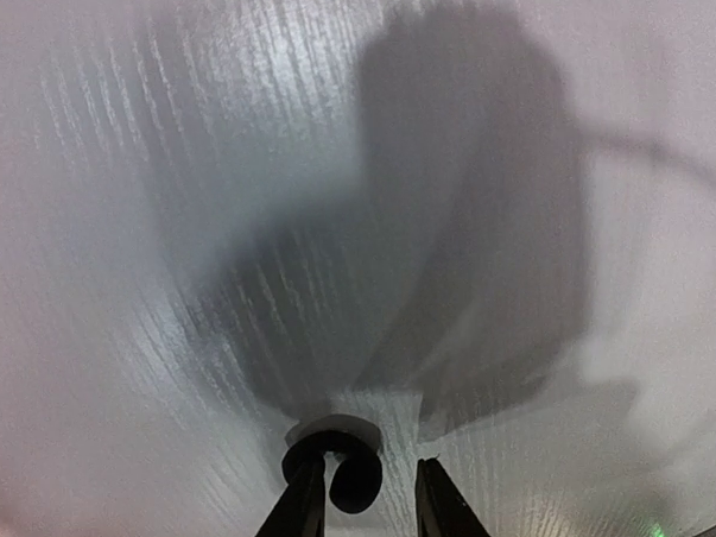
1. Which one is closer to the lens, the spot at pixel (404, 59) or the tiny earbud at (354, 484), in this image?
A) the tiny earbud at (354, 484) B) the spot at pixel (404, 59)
B)
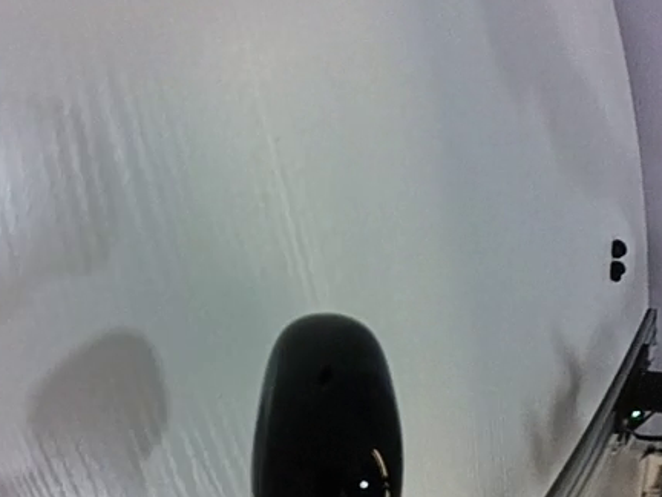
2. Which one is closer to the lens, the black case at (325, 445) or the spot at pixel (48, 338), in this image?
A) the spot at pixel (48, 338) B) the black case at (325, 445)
B)
